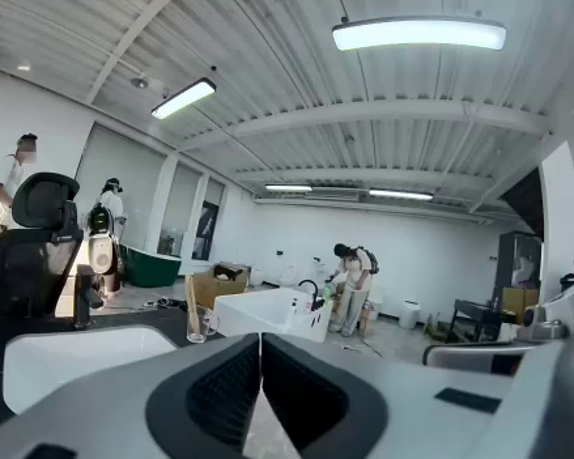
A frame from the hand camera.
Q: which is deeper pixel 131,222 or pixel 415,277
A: pixel 415,277
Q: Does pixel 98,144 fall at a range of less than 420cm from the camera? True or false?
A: true
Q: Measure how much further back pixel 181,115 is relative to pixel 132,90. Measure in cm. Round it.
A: 70cm
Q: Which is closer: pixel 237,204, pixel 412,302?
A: pixel 412,302
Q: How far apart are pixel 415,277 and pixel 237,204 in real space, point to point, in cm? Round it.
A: 502cm
